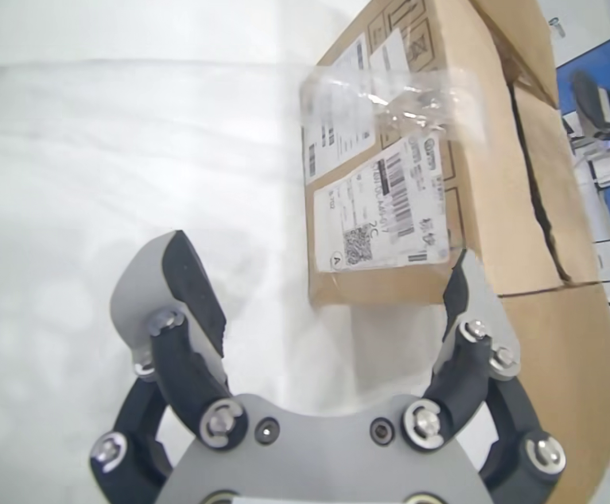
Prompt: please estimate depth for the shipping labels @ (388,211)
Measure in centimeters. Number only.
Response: 17.2

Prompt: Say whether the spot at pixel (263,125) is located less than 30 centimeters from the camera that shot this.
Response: yes

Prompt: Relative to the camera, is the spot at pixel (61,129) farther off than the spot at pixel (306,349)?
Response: no

